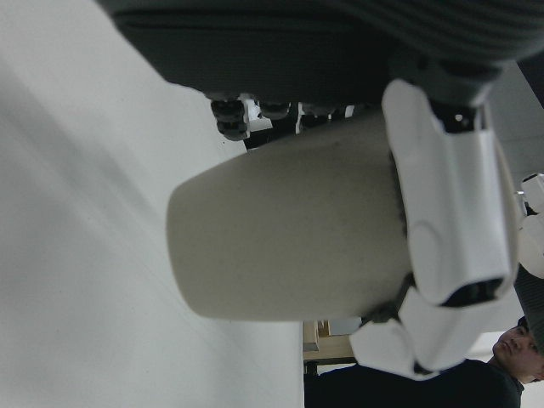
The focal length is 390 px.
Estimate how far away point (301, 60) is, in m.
0.08
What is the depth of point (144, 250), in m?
0.34
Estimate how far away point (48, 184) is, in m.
0.24
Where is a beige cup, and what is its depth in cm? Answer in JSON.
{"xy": [289, 247], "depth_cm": 10.9}
